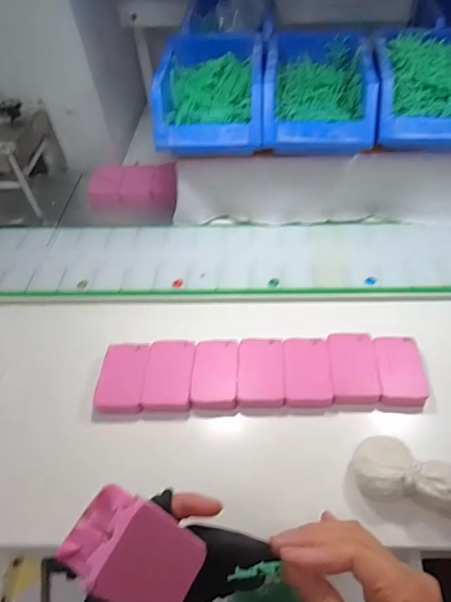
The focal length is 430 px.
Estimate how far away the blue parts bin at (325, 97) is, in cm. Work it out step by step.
Edges: (322, 31), (322, 154)
Actual span ≈ 15.0 cm
Apparent span = 154 - 31 = 123 px
Depth = focal length * actual span / apparent span = 430 * 15.0 / 123 = 52.4 cm
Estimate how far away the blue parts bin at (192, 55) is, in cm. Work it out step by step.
Edges: (206, 34), (206, 156)
Actual span ≈ 15.0 cm
Apparent span = 156 - 34 = 122 px
Depth = focal length * actual span / apparent span = 430 * 15.0 / 122 = 52.9 cm
